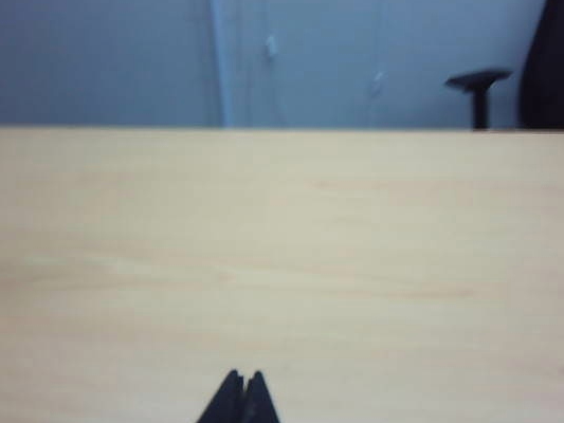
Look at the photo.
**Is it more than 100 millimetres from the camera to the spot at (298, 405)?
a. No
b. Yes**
b.

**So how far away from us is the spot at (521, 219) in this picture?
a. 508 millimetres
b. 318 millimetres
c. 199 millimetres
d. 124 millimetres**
a.

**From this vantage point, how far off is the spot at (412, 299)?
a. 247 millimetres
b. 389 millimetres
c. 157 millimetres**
b.

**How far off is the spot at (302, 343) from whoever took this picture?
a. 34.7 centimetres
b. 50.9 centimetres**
a.

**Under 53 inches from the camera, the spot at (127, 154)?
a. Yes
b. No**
a.

